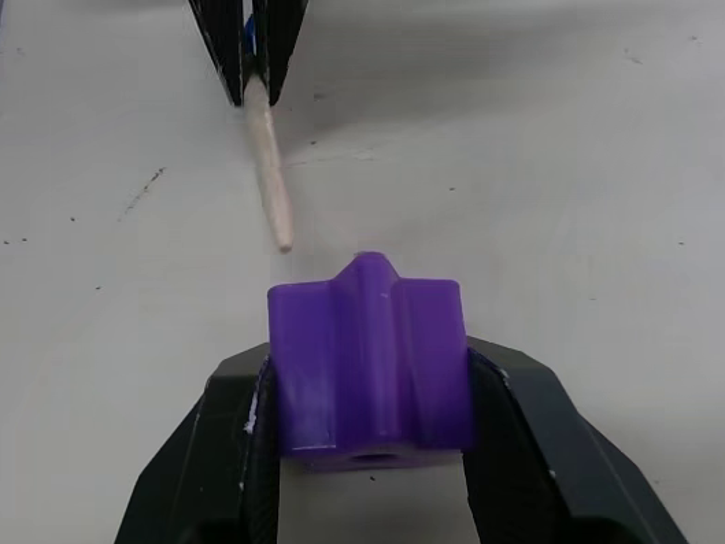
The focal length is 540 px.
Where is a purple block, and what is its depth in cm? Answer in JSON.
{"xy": [366, 341], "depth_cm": 7.9}
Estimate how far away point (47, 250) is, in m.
0.117
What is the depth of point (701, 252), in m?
0.111
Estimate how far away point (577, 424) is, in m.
0.065
